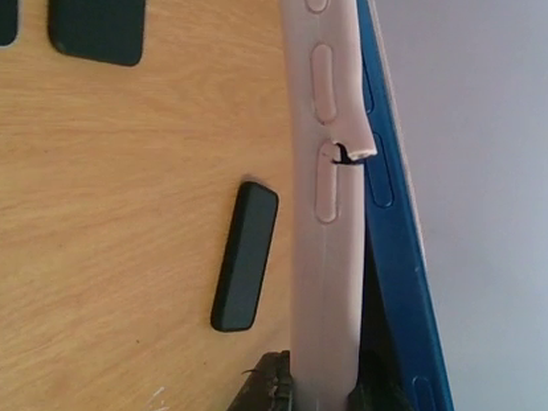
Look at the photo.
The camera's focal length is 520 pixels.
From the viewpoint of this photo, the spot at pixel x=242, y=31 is 480 mm away.
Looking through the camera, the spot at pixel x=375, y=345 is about 87 mm away.
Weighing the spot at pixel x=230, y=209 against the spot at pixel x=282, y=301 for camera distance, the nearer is the spot at pixel x=230, y=209.
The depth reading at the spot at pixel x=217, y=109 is 462 mm.
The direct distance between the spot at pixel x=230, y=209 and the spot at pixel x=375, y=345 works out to 425 mm.
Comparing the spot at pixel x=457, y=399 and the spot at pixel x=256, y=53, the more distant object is the spot at pixel x=457, y=399.
